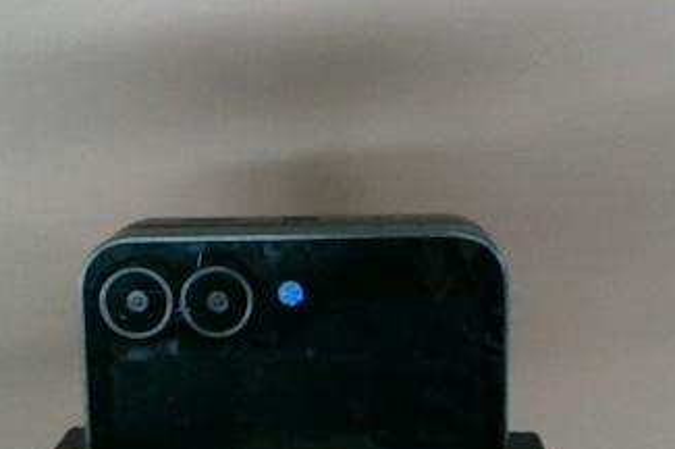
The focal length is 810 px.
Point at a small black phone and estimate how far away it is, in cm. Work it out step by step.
Position in the image: (298, 375)
Edges: (90, 431), (505, 431)
Apparent size = 505 - 90 = 415 px
Real size ~ 7.3 cm
Distance = focal length * real size / apparent size = 810 * 7.3 / 415 = 14.2 cm
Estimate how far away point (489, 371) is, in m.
0.139
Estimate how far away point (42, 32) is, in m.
0.236
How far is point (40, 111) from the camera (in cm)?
24.2
